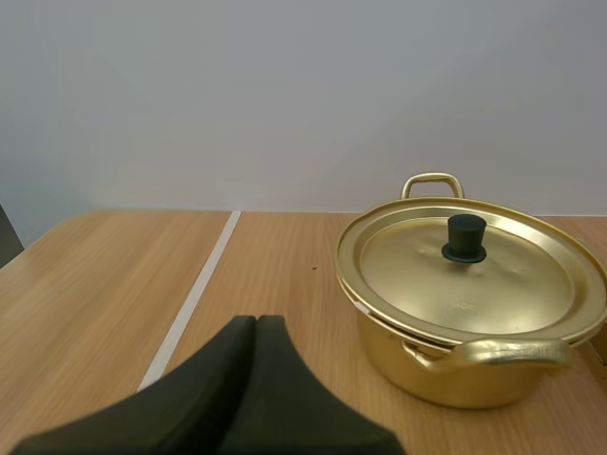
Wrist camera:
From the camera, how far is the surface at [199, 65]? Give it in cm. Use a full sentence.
In this image, the depth of the surface at [199, 65] is roughly 42.0 cm.
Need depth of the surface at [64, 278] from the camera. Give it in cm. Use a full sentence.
The range from the camera to the surface at [64, 278] is 39.0 cm.
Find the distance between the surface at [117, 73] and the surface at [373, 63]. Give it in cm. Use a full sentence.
In the real scene, the surface at [117, 73] and the surface at [373, 63] are separated by 27.0 cm, point to point.
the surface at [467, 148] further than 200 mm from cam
yes
